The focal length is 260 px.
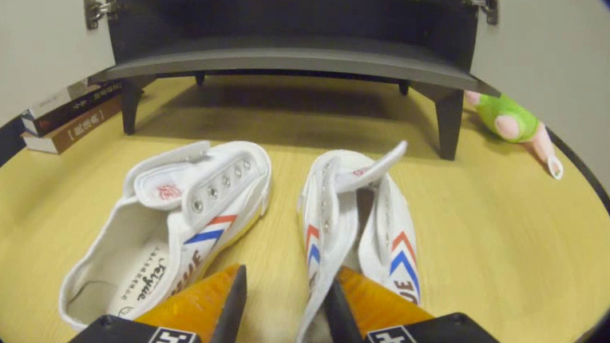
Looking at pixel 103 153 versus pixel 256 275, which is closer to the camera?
pixel 256 275

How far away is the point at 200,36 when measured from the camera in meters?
0.423

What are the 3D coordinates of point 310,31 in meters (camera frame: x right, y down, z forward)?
(0.017, -0.299, 0.419)

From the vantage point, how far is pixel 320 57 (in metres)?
0.210

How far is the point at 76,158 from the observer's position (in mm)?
263

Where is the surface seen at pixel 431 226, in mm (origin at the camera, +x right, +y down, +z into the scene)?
(119, 57, 212)

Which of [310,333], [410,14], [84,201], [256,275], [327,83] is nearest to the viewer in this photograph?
[310,333]

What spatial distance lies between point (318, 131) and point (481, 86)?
0.216m

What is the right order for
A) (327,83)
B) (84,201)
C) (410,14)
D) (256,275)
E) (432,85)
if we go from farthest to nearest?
(327,83)
(410,14)
(432,85)
(84,201)
(256,275)

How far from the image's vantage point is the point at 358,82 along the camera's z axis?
20.54 inches

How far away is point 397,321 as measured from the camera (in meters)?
0.083

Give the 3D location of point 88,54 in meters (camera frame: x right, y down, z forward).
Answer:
(-0.256, -0.162, 0.192)

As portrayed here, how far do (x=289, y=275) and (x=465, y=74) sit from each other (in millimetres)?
274

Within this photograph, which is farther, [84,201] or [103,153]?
[103,153]

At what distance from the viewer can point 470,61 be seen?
0.214 meters

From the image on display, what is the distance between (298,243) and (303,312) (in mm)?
64

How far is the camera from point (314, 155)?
0.294 meters

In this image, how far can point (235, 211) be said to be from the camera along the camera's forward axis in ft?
0.557

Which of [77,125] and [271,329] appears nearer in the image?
[271,329]

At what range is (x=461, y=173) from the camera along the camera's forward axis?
0.276m

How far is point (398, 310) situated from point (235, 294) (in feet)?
0.258

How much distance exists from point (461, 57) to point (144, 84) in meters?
0.416

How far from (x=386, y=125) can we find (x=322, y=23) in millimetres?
256
